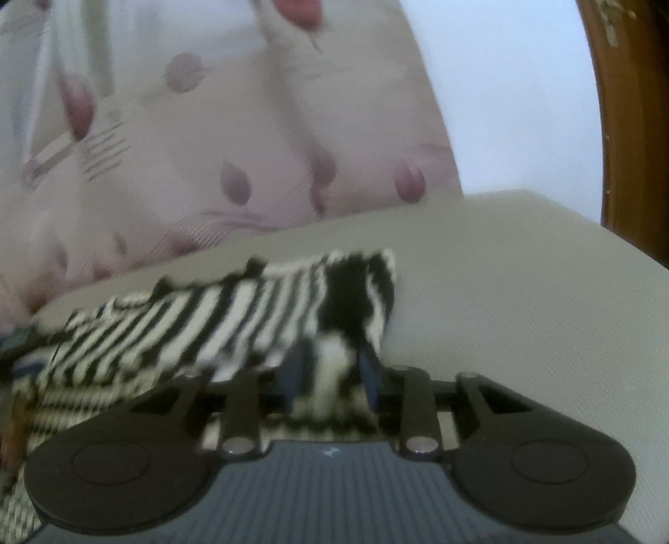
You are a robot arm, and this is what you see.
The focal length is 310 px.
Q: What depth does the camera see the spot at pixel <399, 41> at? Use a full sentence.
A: From the lens, the spot at pixel <399, 41> is about 37.4 cm away.
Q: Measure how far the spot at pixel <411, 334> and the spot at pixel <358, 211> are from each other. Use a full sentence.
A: Measured point to point, the spot at pixel <411, 334> and the spot at pixel <358, 211> are 31.0 cm apart.
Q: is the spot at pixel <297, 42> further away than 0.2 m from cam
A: Yes
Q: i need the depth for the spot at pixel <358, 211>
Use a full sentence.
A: The z-distance from the camera to the spot at pixel <358, 211> is 51.2 cm.
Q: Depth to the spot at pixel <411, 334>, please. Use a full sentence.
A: Looking through the camera, the spot at pixel <411, 334> is about 24.8 cm away.
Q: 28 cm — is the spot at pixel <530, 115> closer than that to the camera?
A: No
